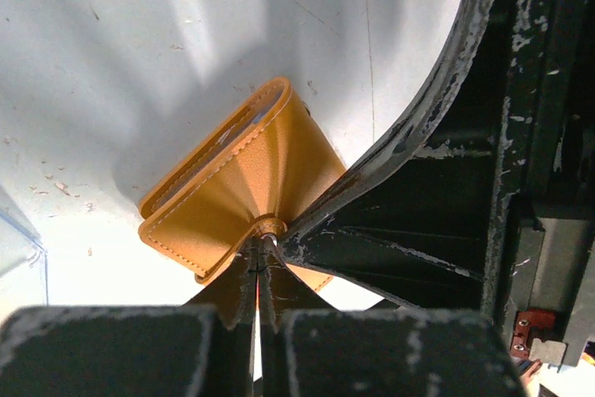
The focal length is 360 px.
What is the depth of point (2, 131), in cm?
10.3
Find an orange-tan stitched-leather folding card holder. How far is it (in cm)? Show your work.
Location: (261, 168)
Edge pixels: (169, 256), (313, 121)
Span in pixels = √((313 - 169)² + (256 - 121)²) = 197 px
Actual span ≈ 7.6 cm
Depth = focal length · actual span / span in pixels = 360 · 7.6 / 197 = 13.9 cm
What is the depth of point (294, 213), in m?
0.153
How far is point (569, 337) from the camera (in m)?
0.086
